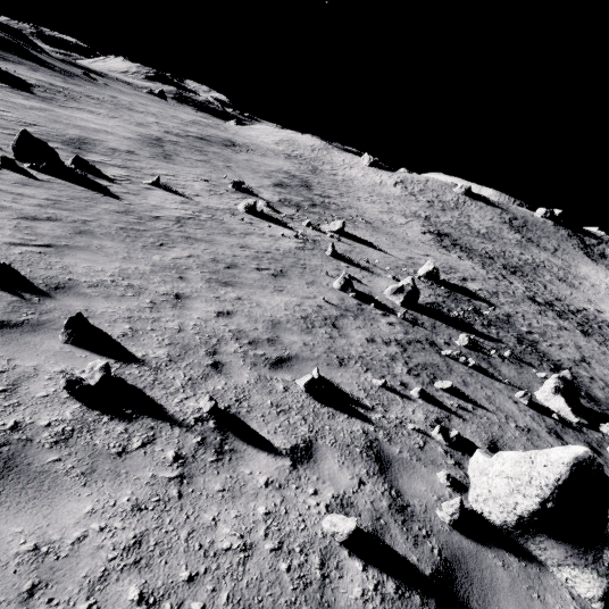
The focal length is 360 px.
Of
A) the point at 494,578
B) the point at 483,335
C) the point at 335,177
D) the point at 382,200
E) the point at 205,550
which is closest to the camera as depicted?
the point at 205,550

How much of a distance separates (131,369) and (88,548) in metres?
2.49

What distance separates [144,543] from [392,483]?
2.89 metres

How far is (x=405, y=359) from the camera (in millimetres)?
9386

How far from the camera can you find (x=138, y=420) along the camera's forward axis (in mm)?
3814

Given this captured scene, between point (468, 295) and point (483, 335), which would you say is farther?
point (468, 295)

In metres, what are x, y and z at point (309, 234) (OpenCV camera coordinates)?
(0.31, -4.23, 22.54)

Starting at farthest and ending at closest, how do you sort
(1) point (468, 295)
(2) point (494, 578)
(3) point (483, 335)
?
(1) point (468, 295) > (3) point (483, 335) > (2) point (494, 578)

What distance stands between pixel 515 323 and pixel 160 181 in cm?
2240

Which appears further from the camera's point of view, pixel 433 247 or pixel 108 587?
pixel 433 247

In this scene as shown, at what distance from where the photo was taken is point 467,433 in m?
6.61

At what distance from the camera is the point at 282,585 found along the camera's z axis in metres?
2.67

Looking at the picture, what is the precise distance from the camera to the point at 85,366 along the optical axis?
4.39 m

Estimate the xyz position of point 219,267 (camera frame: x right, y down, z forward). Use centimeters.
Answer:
(-254, -109, 1099)

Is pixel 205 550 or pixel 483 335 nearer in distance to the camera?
pixel 205 550

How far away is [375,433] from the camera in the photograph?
5333mm

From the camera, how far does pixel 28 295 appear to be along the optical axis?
5.56 m

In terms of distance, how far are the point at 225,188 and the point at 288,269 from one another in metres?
17.2

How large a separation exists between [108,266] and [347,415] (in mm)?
6068

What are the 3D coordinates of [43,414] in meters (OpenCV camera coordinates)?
(-2.52, 1.07, 3.44)

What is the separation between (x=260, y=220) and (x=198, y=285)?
44.0 ft

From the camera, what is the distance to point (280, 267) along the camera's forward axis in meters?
13.7

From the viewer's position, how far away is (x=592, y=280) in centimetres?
5314
